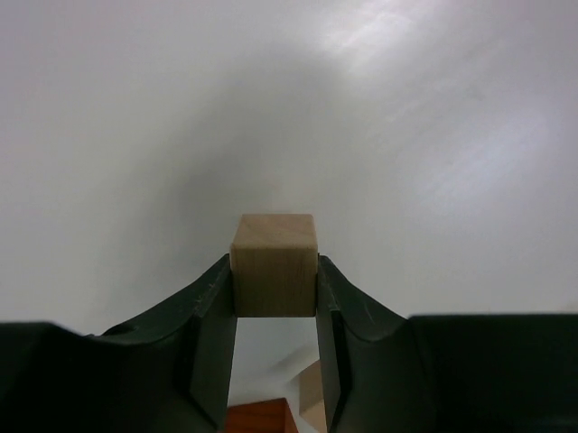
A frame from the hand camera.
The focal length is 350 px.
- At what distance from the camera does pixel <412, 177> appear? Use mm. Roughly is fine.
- 166 mm
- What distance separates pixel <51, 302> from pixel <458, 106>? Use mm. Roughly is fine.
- 233 mm
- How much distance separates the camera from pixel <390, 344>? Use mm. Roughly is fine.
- 41 mm
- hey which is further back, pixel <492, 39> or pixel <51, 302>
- pixel <51, 302>
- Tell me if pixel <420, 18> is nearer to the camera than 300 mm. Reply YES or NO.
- YES
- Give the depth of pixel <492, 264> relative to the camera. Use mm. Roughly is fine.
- 180 mm
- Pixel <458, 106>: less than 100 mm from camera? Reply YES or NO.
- NO
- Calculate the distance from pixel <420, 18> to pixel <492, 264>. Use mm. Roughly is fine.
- 123 mm
